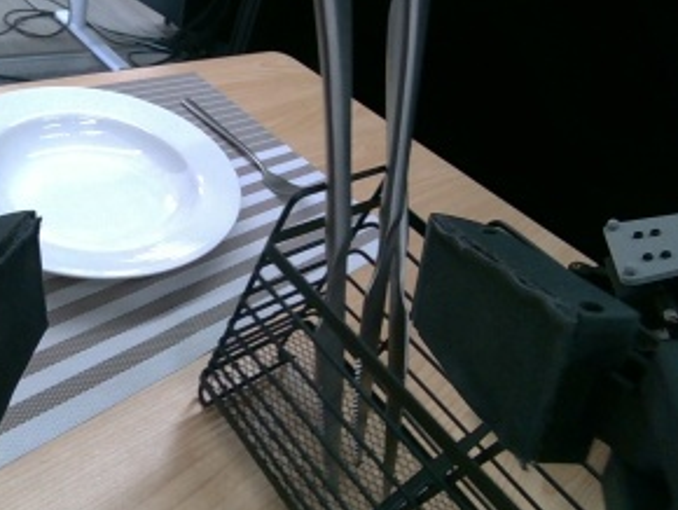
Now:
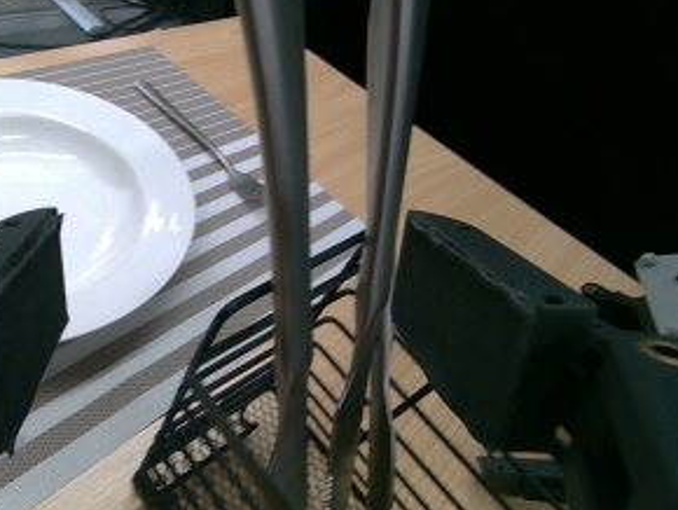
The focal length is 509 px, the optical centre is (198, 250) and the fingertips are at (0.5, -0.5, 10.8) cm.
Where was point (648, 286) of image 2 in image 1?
[612, 245]
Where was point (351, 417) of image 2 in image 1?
[373, 322]
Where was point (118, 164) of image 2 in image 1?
[173, 157]
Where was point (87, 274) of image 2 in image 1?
[152, 238]
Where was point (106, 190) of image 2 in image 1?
[163, 177]
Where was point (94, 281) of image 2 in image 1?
[159, 242]
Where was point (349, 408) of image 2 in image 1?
[371, 311]
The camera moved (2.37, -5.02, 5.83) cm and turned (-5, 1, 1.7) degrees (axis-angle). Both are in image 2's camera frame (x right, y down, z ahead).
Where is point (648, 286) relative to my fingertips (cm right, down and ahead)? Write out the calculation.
Match in image 1: (612, 245)
Lens distortion: small
With the camera's turn undone = (612, 245) rotated by (5, -1, -1.7) degrees = (599, 189)
Parallax in y = 189 - 286 = -97 px
Pixels from centre = 189 - 250 = -61 px
Depth = (focal length · move down - pixels from centre · move ahead) / parallax = (509 · (-5.02) - (-61) · 5.83) / (-97) = (-2555.18 - (-355.63)) / (-97) = -2199.55 / (-97) = 22.7 cm
Right of the camera ≈ 20.3 cm
Down from the camera ≈ 1.6 cm
From the fingertips = (right, down, depth) - fingertips = (20.3, 1.6, 22.7) - (0.5, -0.5, 10.8) = (19.8, 2.1, 11.9) cm
If I closed now, would that point be between the fingertips? no
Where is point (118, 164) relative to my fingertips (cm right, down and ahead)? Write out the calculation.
Match in image 1: (173, 157)
Lens distortion: small
With the camera's turn undone = (173, 157) rotated by (5, -1, -1.7) degrees = (160, 111)
Parallax in y = 111 - 164 = -53 px
Pixels from centre = 111 - 250 = -139 px
Depth = (focal length · move down - pixels from centre · move ahead) / parallax = (509 · (-5.02) - (-139) · 5.83) / (-53) = (-2555.18 - (-810.37)) / (-53) = -1744.81 / (-53) = 32.9 cm
Right of the camera = (x - centre x) · depth / focal length = (118 - 198) · 32.9 / 509 = -5.2 cm
Down from the camera = (y - centre y) · depth / focal length = (164 - 250) · 32.9 / 509 = -5.6 cm
From the fingertips = (right, down, depth) - fingertips = (-5.2, -5.6, 32.9) - (0.5, -0.5, 10.8) = (-5.7, -5.1, 22.1) cm
If I closed now, would that point be between the fingertips? no
